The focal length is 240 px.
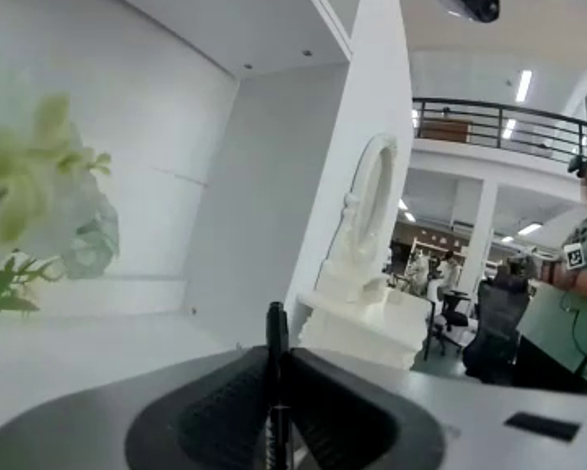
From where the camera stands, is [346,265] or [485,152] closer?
[346,265]

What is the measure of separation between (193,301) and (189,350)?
4.54 inches

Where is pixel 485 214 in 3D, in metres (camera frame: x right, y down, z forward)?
(2.723, -0.271, 3.039)

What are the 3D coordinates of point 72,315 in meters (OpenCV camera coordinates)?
(-0.339, 0.129, 0.290)

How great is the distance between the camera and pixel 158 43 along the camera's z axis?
30.6 cm

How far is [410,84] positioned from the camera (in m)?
1.651

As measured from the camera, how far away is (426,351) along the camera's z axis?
2.722 metres

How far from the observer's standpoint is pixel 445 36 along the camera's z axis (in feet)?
11.205

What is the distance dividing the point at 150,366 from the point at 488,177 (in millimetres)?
4223

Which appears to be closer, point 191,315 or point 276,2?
point 276,2

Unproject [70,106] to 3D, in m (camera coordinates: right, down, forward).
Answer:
(-0.304, -0.176, 0.239)

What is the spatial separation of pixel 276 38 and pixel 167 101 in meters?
0.207

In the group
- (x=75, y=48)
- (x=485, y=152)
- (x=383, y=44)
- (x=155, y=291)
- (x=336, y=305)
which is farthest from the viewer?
(x=485, y=152)

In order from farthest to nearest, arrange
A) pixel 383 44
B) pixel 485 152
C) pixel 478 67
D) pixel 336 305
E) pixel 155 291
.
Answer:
1. pixel 478 67
2. pixel 485 152
3. pixel 383 44
4. pixel 336 305
5. pixel 155 291

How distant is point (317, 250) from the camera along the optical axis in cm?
95.9

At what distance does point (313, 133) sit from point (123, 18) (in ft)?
1.145

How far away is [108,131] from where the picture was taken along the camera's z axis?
294mm

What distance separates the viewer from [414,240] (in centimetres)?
470.1

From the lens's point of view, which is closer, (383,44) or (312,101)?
(312,101)

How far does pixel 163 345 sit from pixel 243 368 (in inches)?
13.14

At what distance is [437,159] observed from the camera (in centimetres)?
346.5

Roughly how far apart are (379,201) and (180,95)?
4.418 feet

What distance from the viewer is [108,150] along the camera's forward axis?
0.303m
